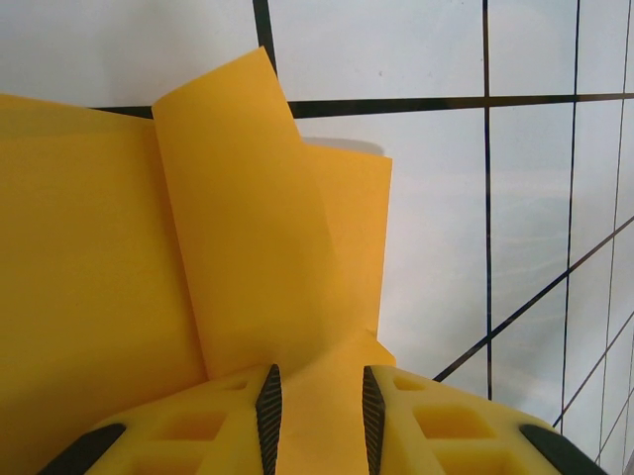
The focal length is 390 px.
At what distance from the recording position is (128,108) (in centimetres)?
6.9

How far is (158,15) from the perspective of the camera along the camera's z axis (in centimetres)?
7.0

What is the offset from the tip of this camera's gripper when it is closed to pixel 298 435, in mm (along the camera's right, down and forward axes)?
(-6, 17, 7)

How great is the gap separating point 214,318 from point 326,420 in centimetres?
4.7

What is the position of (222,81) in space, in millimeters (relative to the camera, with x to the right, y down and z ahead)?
(-18, -30, 75)

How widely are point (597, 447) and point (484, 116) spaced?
34.4cm

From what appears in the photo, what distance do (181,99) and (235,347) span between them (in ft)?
0.167

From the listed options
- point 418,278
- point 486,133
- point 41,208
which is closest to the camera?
point 41,208

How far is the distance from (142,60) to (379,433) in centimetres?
8.1

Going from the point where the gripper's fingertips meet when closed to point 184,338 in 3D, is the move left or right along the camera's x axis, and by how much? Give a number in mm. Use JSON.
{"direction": "left", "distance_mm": 28}

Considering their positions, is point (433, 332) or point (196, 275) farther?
point (433, 332)

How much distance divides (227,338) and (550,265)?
0.650 ft

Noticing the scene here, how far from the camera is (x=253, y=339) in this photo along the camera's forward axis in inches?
3.38

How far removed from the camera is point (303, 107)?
0.094m

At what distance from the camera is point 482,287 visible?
164mm

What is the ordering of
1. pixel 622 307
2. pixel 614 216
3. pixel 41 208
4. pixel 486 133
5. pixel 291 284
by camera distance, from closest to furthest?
pixel 41 208 → pixel 291 284 → pixel 486 133 → pixel 614 216 → pixel 622 307

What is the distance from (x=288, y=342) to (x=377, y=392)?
0.084ft

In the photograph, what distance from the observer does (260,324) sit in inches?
3.39

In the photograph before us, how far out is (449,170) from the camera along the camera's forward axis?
0.138 metres

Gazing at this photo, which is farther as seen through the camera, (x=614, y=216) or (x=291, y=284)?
(x=614, y=216)

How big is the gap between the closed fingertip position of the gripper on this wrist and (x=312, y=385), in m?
0.008

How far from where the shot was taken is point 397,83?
0.115 metres

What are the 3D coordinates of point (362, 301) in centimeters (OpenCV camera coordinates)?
(1.3, 1.7, 11.1)

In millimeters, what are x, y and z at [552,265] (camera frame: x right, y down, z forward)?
(132, 14, 216)

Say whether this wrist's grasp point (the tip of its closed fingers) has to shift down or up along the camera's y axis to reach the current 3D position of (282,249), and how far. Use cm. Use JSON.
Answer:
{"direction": "up", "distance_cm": 3.2}

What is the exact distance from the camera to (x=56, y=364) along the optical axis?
6.6 cm

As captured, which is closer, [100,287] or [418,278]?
[100,287]
